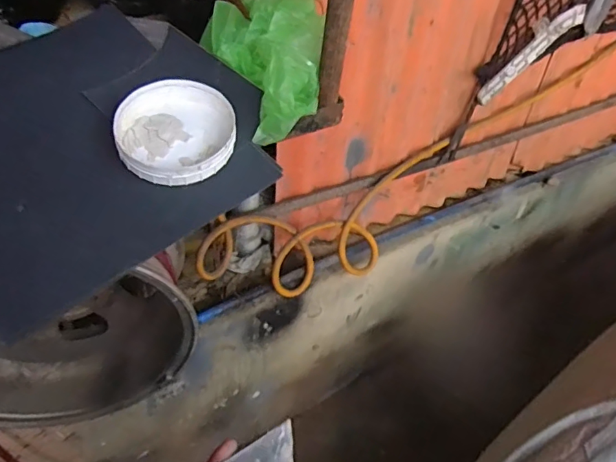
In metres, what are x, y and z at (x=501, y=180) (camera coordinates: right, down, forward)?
(0.505, -0.138, 1.356)

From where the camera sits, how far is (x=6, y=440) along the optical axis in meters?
0.862

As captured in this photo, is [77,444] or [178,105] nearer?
[178,105]

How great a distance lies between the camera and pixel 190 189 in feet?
1.213

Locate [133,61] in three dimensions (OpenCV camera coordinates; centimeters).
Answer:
(-16.3, -15.9, 42.8)

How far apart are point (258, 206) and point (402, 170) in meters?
0.336

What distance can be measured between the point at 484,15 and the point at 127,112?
2.627ft

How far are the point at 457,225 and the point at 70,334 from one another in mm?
901

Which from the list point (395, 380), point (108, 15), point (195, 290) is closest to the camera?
point (108, 15)

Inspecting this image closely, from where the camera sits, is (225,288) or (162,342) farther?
(225,288)

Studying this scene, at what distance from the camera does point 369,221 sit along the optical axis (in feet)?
3.805

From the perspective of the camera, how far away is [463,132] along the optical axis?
3.540ft

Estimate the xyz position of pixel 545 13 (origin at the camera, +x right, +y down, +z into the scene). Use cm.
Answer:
(45.9, -42.8, 98.2)

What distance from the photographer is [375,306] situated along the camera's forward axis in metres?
1.310

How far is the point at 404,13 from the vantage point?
2.773 feet

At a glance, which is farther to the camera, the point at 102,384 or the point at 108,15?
the point at 102,384

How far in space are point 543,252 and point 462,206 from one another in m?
0.590

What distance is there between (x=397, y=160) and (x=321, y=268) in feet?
0.929

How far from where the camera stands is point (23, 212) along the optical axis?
324 mm

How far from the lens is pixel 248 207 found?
942 millimetres

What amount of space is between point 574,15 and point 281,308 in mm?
845

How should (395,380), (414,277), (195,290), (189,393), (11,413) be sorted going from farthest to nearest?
(395,380) > (414,277) > (189,393) > (195,290) > (11,413)

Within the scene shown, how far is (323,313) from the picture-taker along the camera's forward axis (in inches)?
46.33
